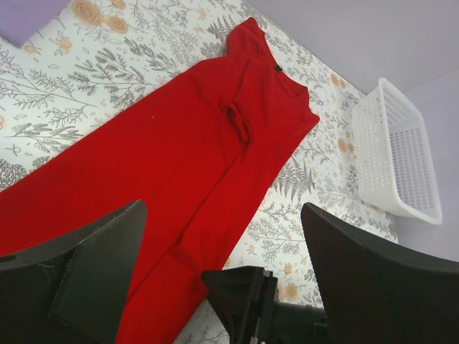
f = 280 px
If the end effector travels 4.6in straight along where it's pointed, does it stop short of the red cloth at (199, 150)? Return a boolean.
true
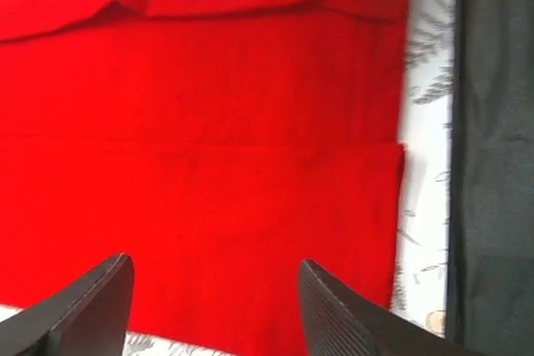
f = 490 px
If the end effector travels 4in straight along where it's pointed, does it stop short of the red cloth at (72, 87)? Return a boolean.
true
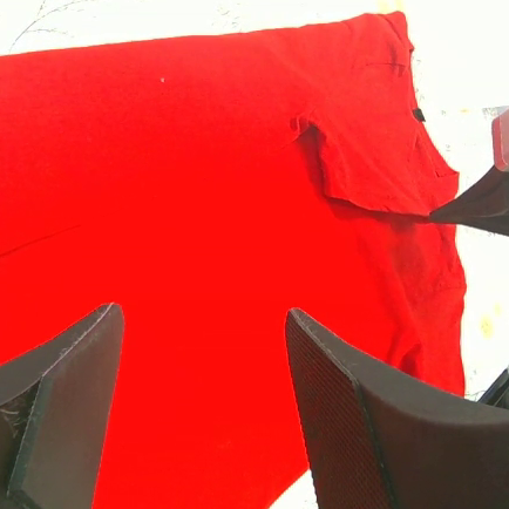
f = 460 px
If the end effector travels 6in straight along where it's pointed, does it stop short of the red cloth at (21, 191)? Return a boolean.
false
